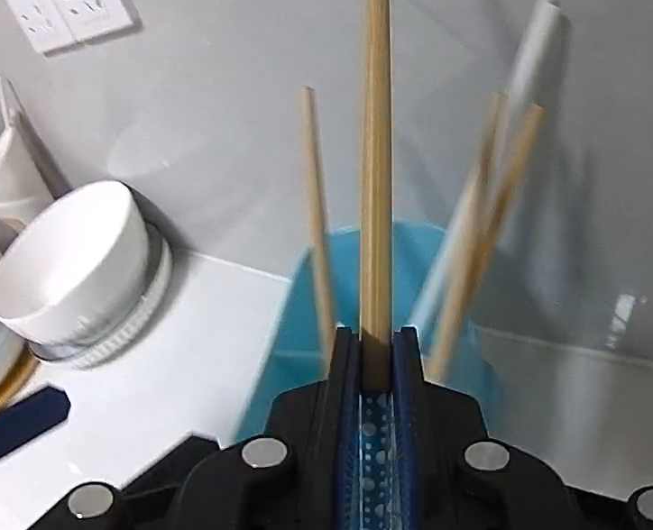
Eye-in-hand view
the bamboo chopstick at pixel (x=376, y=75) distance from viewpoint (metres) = 0.132
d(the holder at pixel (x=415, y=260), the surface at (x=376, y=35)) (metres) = 0.146
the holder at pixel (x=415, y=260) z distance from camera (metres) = 0.264
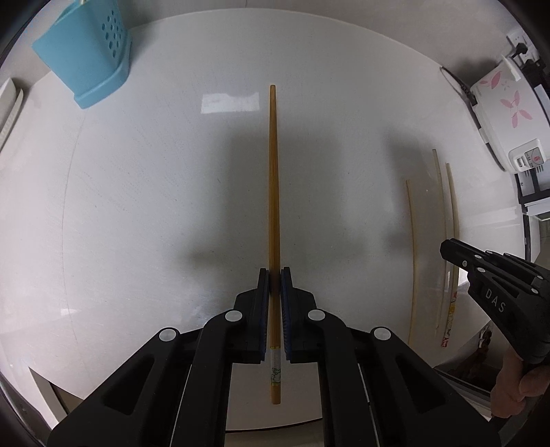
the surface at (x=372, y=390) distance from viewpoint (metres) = 0.049
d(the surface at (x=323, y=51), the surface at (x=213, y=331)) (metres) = 0.330
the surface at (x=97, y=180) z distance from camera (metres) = 0.149
